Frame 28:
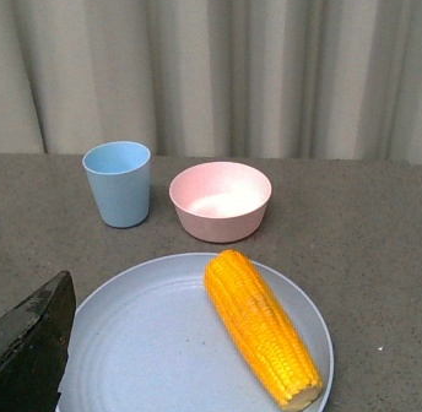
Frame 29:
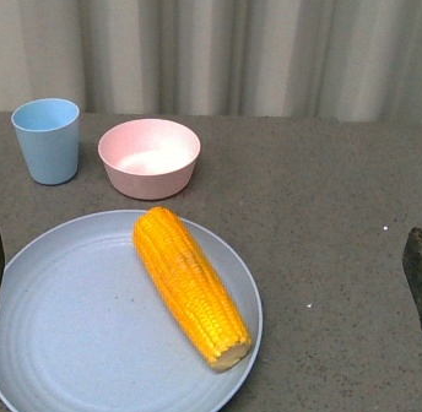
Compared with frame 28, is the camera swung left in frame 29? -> no
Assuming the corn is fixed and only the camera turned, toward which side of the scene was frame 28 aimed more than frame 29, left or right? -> left
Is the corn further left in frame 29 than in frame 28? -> yes
